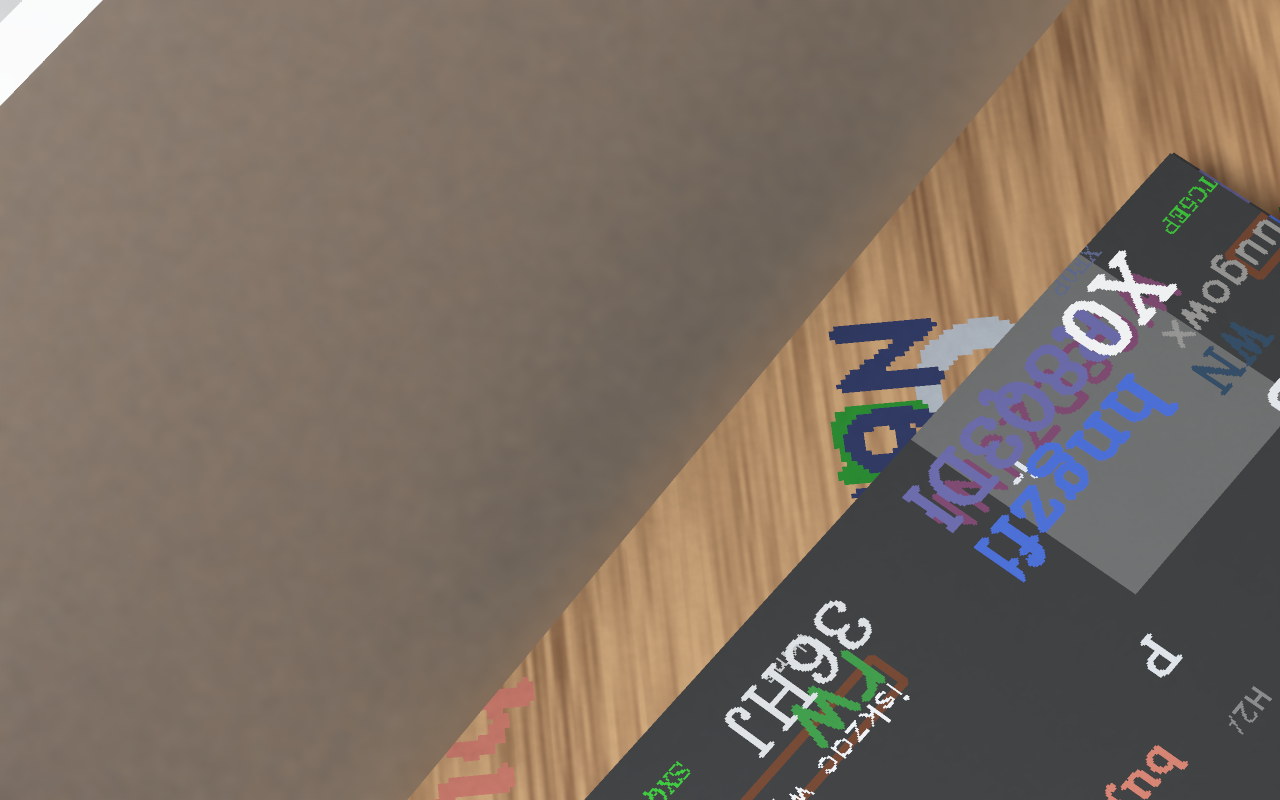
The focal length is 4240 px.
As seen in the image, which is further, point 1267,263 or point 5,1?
point 5,1

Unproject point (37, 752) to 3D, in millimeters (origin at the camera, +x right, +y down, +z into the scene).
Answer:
(-68, 40, 480)

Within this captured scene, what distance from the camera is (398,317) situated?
50.2cm

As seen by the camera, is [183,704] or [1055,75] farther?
[1055,75]

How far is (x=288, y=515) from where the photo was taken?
506 mm

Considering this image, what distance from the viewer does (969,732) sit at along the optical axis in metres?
0.58

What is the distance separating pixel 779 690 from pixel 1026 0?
0.12m

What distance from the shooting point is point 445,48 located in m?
0.47

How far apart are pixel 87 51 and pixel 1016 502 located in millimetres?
231

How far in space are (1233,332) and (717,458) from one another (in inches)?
3.06

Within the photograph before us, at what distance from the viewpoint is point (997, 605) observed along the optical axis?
594mm

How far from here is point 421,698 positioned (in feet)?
1.91

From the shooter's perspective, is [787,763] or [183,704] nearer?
[183,704]

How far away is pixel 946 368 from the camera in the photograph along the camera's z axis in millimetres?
633

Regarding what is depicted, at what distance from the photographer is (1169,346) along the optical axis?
0.61 meters

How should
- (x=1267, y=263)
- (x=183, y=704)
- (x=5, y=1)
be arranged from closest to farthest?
(x=183, y=704) → (x=1267, y=263) → (x=5, y=1)

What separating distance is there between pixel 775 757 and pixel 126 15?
0.684 feet

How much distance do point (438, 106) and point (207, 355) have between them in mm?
41

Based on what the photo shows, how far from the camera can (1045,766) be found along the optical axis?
0.58m

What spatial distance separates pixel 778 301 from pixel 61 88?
0.764 feet

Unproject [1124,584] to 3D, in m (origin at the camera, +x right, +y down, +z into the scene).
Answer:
(0.068, 0.026, 0.595)

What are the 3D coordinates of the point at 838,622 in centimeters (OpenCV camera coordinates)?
(2.8, 3.1, 59.3)

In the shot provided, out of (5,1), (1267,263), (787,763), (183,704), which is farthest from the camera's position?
(5,1)
